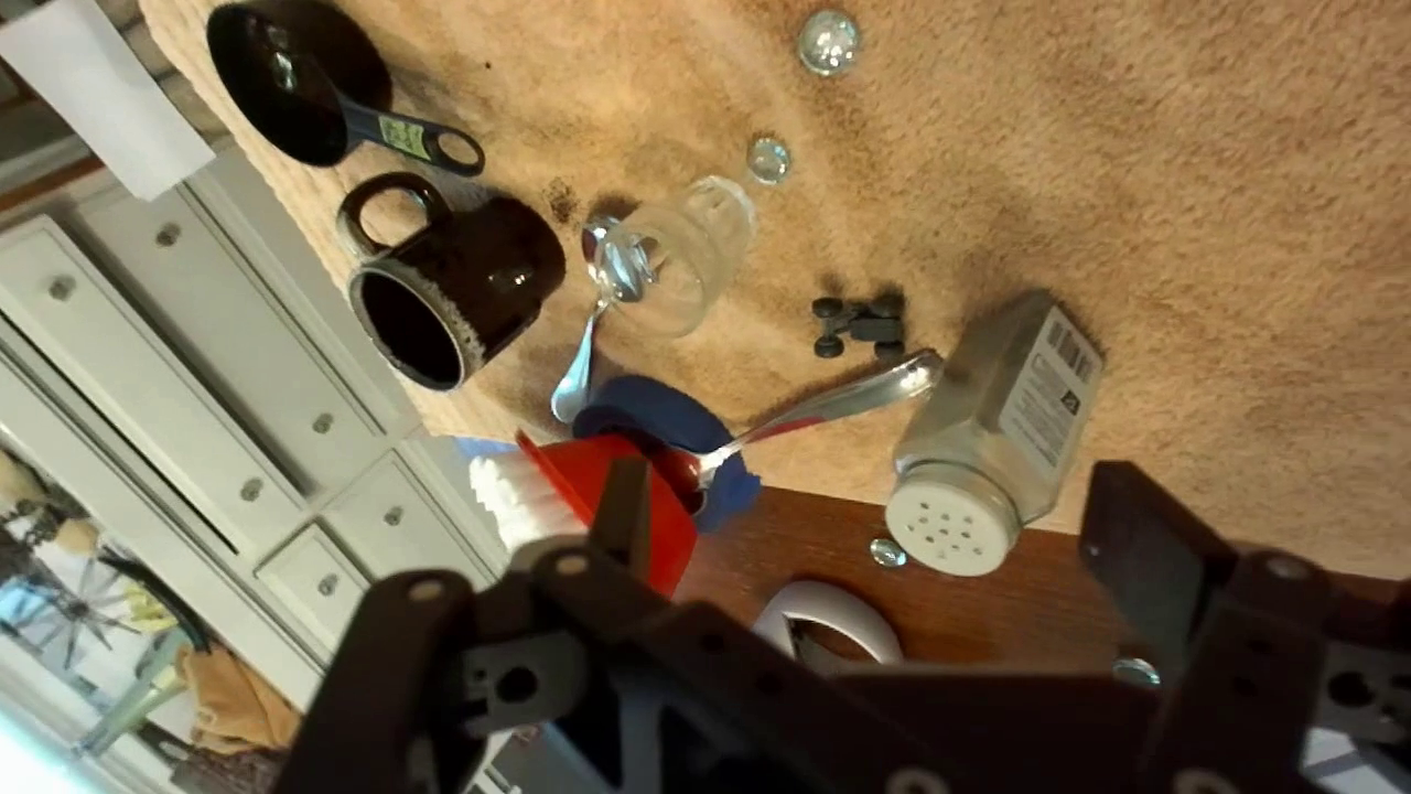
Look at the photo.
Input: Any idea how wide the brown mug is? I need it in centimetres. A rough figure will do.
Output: 10 centimeters
